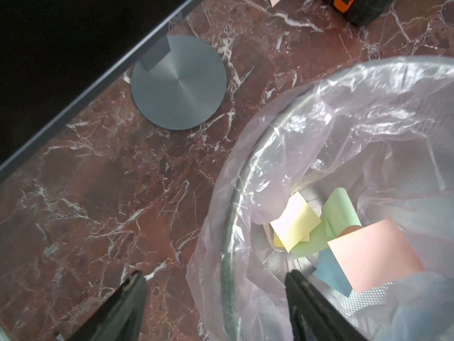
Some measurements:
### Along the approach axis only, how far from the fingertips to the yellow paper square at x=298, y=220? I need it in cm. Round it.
16

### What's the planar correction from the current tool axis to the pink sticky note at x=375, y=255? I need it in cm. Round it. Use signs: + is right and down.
17, 8

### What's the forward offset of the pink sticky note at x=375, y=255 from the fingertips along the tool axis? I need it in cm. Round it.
8

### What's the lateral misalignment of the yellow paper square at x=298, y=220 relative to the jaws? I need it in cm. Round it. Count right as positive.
12

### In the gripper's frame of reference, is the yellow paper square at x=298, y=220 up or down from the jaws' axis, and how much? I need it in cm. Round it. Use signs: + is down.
10

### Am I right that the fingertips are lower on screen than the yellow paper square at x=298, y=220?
yes

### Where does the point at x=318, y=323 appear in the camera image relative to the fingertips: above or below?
below

